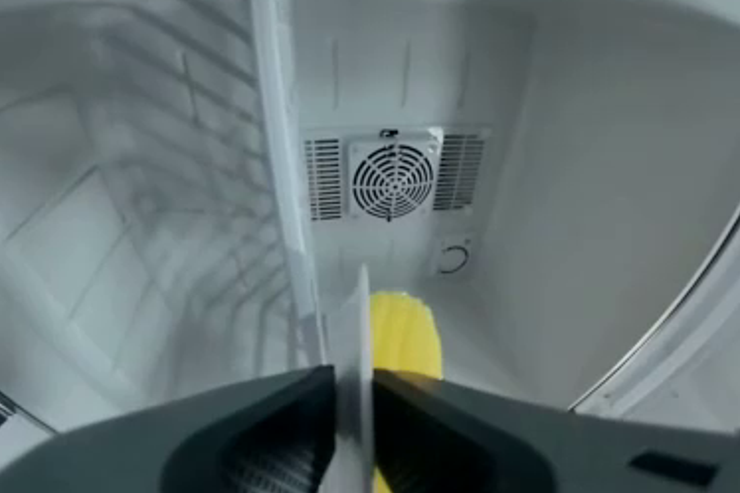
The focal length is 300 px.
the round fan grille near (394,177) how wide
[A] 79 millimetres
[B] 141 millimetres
A
